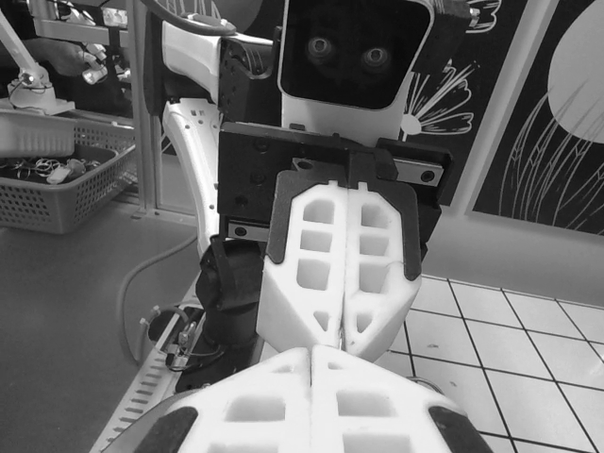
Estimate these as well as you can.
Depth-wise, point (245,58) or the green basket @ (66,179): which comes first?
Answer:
point (245,58)
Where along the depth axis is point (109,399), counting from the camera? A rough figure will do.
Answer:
~387 mm
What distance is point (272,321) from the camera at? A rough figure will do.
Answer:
~118 mm
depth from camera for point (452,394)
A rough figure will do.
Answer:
~457 mm
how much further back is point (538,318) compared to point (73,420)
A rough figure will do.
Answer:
~258 mm
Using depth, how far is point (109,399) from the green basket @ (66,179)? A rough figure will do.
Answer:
~372 mm
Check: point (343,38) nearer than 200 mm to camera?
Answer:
yes
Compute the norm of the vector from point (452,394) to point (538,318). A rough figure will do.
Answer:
~273 mm
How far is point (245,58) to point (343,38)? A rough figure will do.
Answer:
~167 mm
